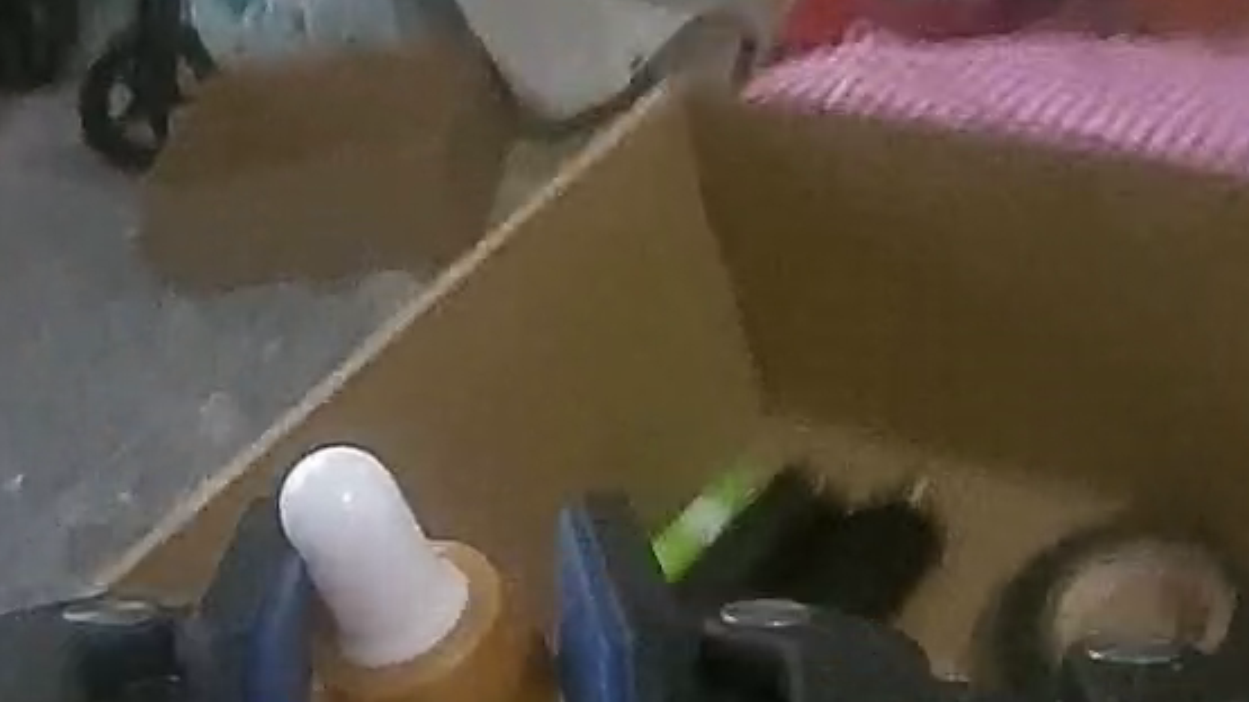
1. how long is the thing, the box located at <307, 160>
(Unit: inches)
Approximately 13 in
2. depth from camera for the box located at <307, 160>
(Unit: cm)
Approximately 149 cm
